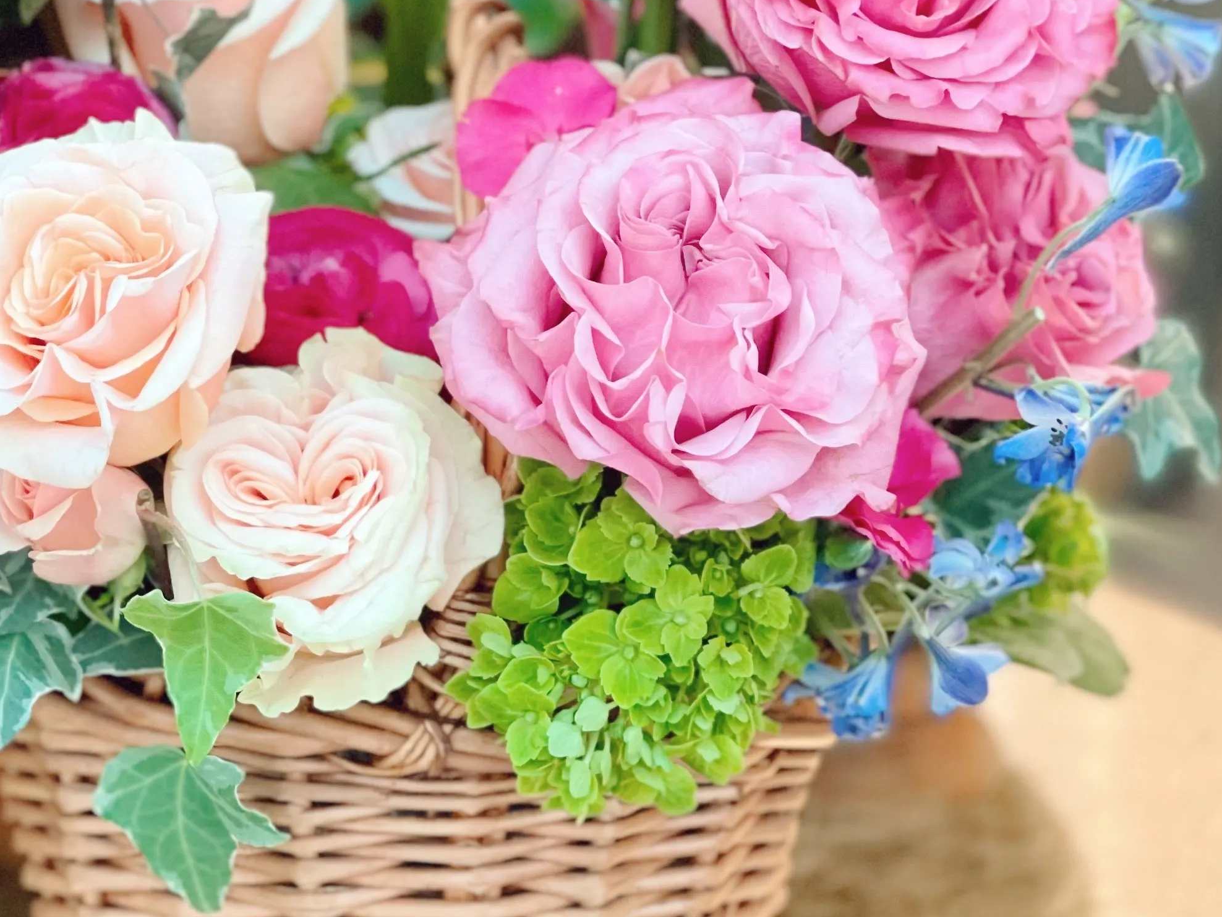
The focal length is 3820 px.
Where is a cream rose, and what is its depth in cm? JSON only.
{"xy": [335, 514], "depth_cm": 84.6}
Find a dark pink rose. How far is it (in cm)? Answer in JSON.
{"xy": [686, 314], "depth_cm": 83.7}
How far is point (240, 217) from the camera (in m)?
0.854
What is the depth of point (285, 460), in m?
0.857
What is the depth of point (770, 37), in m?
0.880
